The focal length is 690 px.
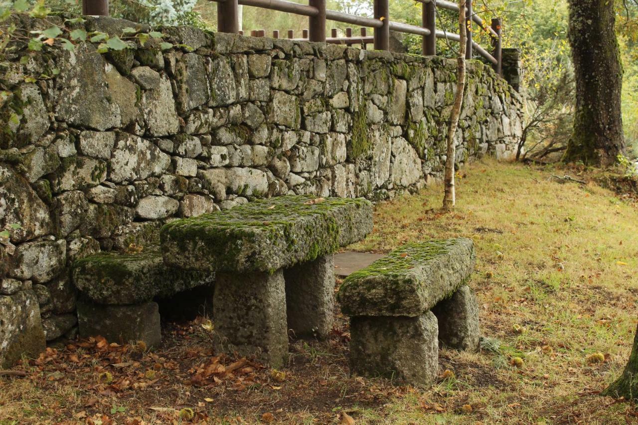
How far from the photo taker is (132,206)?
16.3 feet

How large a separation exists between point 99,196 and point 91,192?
69mm

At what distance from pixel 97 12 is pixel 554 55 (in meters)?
13.2

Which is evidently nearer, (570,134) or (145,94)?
(145,94)

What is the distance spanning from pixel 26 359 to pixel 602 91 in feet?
32.7

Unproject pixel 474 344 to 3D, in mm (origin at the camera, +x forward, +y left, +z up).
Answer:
(4496, -1013, -856)

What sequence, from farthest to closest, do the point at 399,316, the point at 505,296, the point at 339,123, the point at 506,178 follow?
1. the point at 506,178
2. the point at 339,123
3. the point at 505,296
4. the point at 399,316

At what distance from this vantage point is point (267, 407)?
145 inches

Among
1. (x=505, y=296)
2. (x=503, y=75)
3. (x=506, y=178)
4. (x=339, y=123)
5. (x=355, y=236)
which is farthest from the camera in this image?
(x=503, y=75)

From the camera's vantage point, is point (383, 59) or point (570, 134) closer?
point (383, 59)

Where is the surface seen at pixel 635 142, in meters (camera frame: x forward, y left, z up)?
(14.83, -6.79, 1.50)

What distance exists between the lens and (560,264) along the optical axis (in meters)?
6.43

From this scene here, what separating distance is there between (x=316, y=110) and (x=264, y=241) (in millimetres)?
3725

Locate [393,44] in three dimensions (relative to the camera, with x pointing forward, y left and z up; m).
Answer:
(14.09, -1.52, 3.43)

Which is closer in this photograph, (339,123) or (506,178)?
(339,123)

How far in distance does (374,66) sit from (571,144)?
15.7 feet

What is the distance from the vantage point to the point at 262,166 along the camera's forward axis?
6445 millimetres

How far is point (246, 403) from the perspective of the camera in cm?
371

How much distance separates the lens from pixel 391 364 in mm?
3895

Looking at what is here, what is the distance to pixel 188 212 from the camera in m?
5.50

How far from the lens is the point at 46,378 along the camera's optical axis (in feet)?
12.8

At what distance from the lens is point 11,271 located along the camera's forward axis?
13.4ft

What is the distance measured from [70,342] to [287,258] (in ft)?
5.30
